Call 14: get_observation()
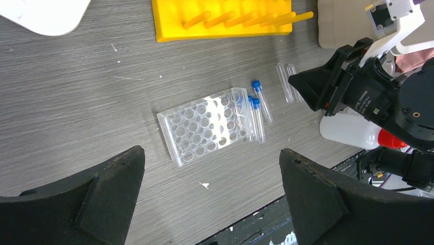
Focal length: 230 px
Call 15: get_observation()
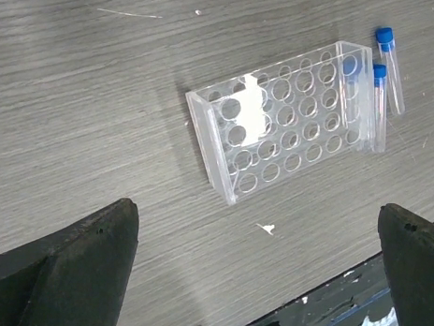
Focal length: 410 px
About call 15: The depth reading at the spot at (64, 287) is 10 cm.
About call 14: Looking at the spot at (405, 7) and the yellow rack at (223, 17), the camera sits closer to the spot at (405, 7).
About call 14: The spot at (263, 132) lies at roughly 41 cm from the camera.
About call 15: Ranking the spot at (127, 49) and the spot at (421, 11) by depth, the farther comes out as the spot at (421, 11).
